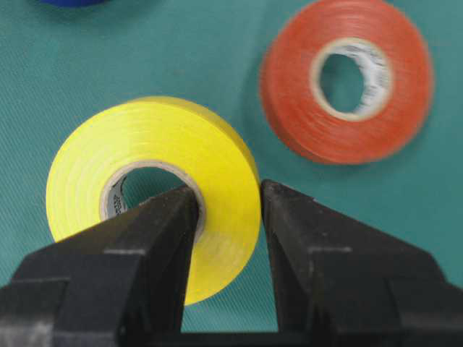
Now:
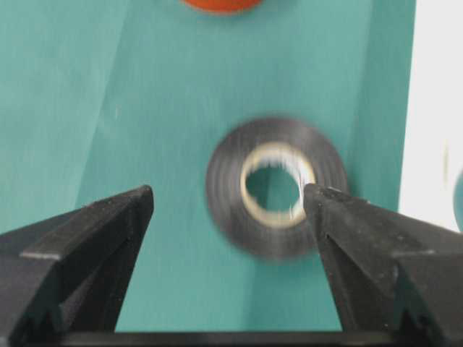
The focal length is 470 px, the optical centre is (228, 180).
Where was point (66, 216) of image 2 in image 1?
on the gripper
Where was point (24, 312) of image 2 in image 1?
on the gripper
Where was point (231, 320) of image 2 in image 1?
out of view
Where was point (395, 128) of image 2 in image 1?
out of view
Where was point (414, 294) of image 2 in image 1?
on the gripper
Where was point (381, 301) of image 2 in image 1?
on the gripper
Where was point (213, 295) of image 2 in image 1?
out of view
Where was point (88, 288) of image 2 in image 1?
on the gripper
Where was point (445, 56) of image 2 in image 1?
out of view
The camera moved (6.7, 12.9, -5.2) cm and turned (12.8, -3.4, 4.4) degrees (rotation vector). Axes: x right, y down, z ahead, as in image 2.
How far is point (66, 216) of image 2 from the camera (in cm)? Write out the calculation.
Match in image 1: it moves with the camera, so can't triangulate
Depth by eye: about 11.5 cm
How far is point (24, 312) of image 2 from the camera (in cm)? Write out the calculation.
Match in image 1: it moves with the camera, so can't triangulate
Depth by eye: about 7.8 cm
